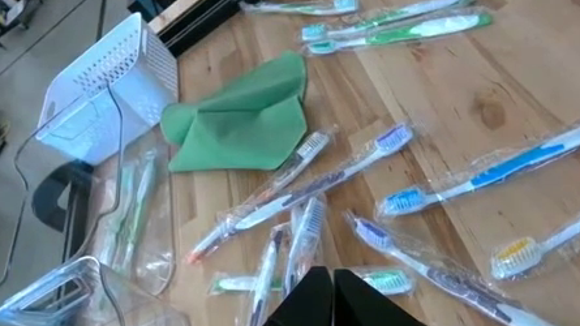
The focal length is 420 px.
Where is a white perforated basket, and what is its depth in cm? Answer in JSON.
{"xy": [73, 118], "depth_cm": 53.8}
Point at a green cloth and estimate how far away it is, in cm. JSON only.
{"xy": [237, 131], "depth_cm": 44.6}
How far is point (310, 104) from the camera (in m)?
0.438
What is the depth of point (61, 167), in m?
0.596
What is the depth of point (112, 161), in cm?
60.1
